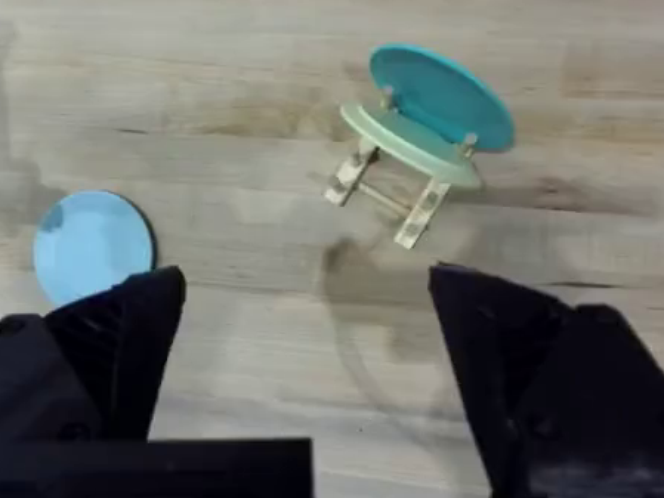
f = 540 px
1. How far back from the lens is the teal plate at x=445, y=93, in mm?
367
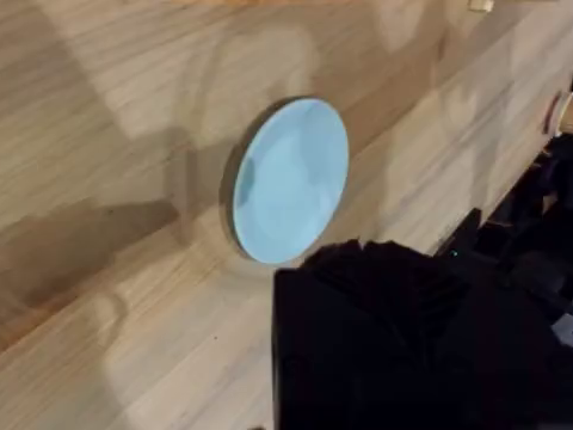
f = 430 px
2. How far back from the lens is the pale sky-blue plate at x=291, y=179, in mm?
296
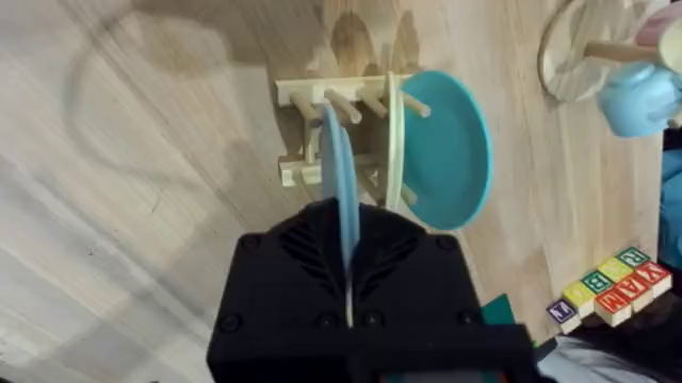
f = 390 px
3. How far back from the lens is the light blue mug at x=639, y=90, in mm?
270
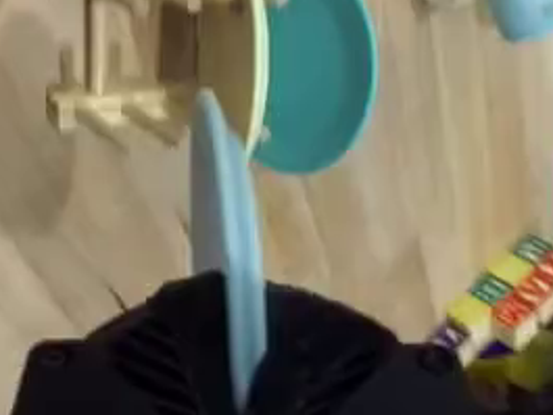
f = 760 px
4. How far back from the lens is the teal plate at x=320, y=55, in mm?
375
